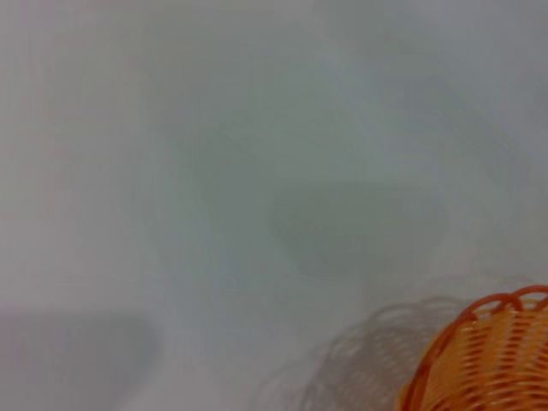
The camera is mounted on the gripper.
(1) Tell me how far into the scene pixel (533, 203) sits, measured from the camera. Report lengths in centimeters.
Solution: 34.5 cm
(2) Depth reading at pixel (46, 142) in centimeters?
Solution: 24.3 cm
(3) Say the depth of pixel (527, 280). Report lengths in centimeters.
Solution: 31.0 cm
